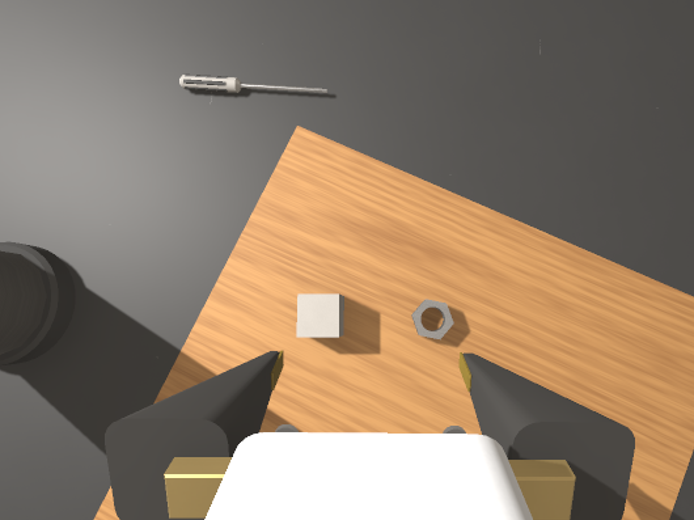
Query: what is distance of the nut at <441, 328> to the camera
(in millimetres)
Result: roughly 305 mm
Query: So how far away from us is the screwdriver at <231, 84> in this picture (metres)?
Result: roughly 0.349 m
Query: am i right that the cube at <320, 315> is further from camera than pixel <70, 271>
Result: no
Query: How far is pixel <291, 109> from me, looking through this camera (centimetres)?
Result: roughly 35.3 cm
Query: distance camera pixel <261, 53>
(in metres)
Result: roughly 0.362 m
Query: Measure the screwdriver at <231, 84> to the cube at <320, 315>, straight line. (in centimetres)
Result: roughly 19.6 cm
